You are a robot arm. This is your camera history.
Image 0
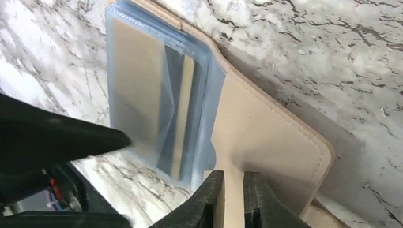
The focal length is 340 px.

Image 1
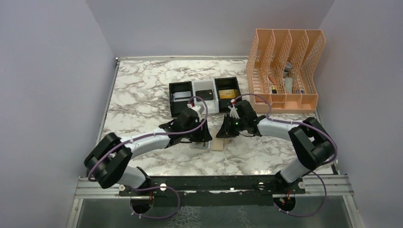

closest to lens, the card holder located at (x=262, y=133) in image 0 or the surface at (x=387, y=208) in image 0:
surface at (x=387, y=208) in image 0
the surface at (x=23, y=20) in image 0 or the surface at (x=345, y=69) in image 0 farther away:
surface at (x=23, y=20) in image 0
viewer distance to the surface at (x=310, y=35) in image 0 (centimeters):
12.3
